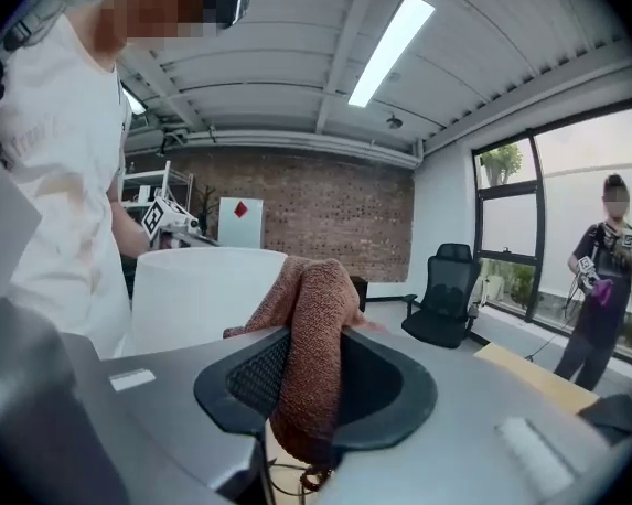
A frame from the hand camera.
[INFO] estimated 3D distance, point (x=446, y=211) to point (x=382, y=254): 127 centimetres
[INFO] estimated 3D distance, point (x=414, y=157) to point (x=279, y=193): 230 centimetres
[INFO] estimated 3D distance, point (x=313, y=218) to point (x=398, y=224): 156 centimetres
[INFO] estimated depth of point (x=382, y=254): 285 centimetres
